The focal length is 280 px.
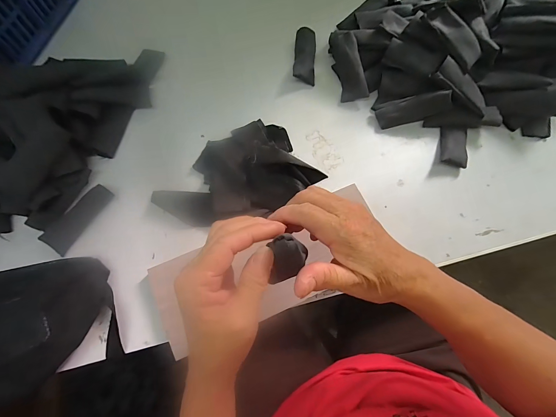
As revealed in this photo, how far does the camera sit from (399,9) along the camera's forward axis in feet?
1.654

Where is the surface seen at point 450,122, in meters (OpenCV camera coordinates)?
(0.275, -0.137, 0.445)

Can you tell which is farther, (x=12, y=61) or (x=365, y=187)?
(x=12, y=61)

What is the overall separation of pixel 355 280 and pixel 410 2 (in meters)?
0.563

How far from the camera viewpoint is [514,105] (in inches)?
17.35

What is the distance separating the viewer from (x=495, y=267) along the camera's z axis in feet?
3.800

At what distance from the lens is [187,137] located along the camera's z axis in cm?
45.5

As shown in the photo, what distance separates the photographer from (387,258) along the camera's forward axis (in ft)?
0.687

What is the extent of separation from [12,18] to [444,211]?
0.749 meters

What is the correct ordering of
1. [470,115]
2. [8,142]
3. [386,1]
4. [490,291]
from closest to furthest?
[8,142] → [470,115] → [386,1] → [490,291]

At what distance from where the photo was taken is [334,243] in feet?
0.669

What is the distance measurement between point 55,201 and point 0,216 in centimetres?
8.5

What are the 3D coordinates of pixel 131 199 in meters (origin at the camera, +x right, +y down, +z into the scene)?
(-0.219, -0.014, 0.419)

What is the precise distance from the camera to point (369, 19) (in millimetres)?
531

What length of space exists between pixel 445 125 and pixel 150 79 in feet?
1.647

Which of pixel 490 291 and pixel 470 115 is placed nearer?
pixel 470 115

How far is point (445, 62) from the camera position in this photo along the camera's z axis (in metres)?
0.409

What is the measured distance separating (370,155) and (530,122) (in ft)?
0.857

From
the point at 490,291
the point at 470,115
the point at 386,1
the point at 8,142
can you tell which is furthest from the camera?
the point at 490,291

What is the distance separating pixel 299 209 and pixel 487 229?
1.136 ft

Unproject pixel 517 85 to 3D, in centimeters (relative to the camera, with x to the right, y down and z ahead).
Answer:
(36.7, -18.9, 42.9)

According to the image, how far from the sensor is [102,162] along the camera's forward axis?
1.420ft

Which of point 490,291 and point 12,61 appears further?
point 490,291
